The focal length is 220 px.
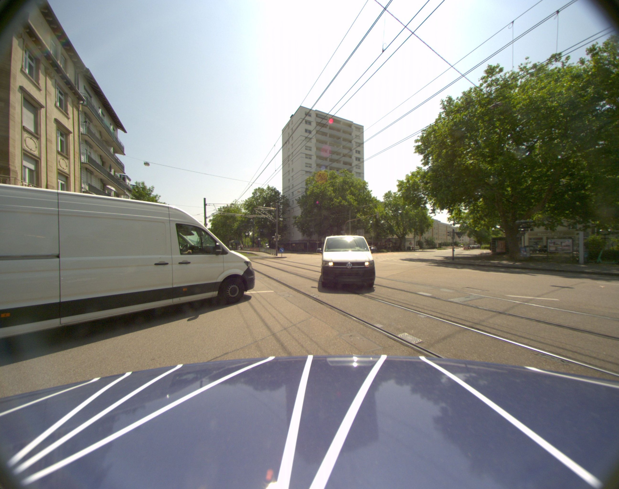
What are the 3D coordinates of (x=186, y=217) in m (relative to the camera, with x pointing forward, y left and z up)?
(5.23, 3.00, 0.70)

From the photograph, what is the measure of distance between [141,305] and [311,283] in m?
6.20

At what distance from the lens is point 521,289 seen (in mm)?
7833

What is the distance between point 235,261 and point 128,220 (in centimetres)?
240

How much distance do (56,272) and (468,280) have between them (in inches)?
503

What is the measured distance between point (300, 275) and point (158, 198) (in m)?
42.6

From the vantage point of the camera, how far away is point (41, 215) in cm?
341

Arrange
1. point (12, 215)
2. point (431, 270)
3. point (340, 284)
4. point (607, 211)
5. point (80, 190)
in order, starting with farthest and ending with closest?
point (607, 211) → point (80, 190) → point (431, 270) → point (340, 284) → point (12, 215)

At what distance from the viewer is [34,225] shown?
10.9ft

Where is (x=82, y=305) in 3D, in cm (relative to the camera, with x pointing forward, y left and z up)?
(362, 381, -97)

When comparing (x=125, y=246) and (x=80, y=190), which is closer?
(x=125, y=246)

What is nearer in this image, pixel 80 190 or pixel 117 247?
pixel 117 247

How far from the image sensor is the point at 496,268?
50.5ft

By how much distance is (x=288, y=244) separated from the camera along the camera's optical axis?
65529mm

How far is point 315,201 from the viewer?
164ft

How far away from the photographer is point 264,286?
8.96m

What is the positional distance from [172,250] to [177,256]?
0.67 feet

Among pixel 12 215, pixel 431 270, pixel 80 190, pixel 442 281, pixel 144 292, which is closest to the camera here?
pixel 12 215

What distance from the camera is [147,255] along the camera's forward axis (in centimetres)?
439

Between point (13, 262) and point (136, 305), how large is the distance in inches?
65.9

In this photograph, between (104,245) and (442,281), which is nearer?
(104,245)

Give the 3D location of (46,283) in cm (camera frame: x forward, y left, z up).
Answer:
(335, 408, -56)

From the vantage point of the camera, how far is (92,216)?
12.6ft
